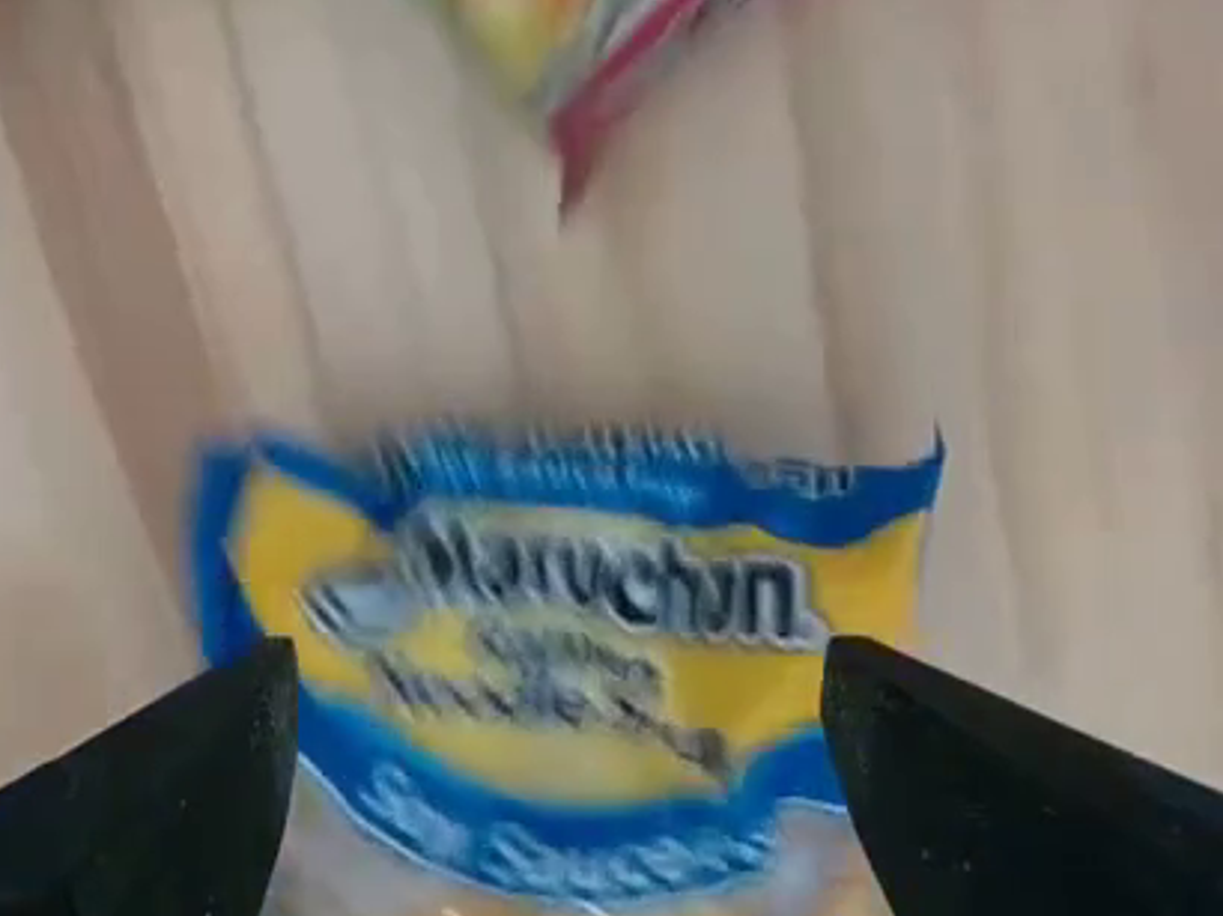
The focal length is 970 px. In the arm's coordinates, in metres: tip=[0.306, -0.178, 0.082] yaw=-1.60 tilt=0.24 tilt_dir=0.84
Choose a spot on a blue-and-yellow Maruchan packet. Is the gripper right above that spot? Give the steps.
Blue-and-yellow Maruchan packet: pixel (559, 595)
Where the gripper would land: (609, 534)
Offset right in the picture ≈ -0.009 m
Offset up in the picture ≈ -0.011 m
Picture right, in the arm's axes = (cos(yaw), sin(yaw)) = (cos(-1.60), sin(-1.60)) = (-0.029, -1.000)
Picture up, in the arm's axes = (-sin(yaw), cos(yaw)) = (1.000, -0.029)
Move = offset right · picture right + offset up · picture up = -0.009 · (-0.029, -1.000) + (-0.011) · (1.000, -0.029) = (-0.011, 0.009) m
New position = tip + move = (0.306, -0.178) + (-0.011, 0.009) = (0.295, -0.169) m
Distance to move = √((-0.011)² + 0.009²) = 0.014 m
Lined up (within 0.02 m)? 0.014 < 0.02, so yes
